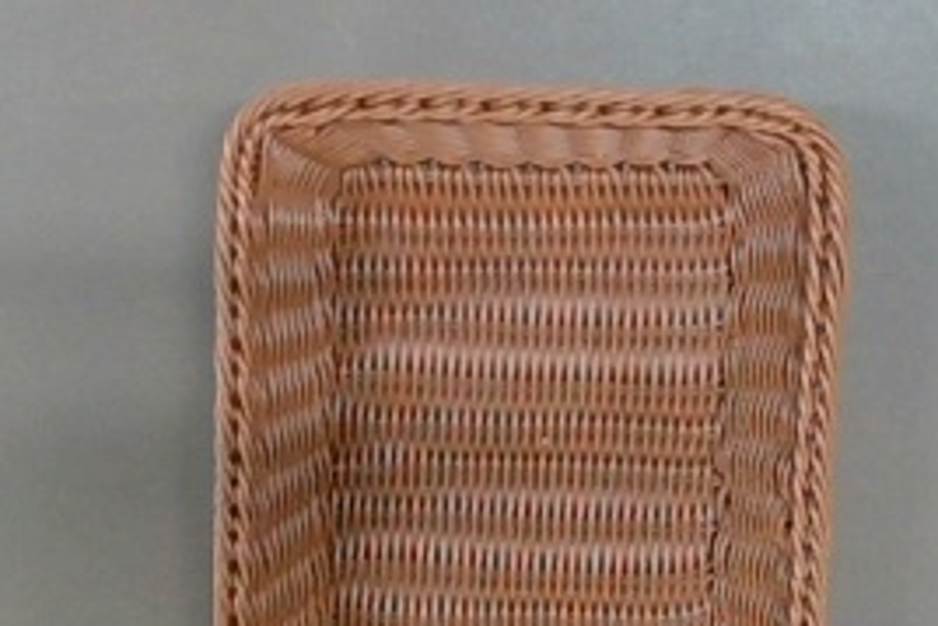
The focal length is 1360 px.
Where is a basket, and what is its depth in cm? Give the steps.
Pixel: (533, 316)
Opposite edges: (222, 496), (827, 511)
Apparent size = sqrt((827 - 222)^2 + (511 - 496)^2) = 605 px
True size: about 24.0 cm
Depth = focal length * true size / apparent size = 1360 * 24.0 / 605 = 54.0 cm
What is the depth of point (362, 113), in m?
0.535
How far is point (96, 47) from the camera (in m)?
0.582
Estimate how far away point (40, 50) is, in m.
0.583
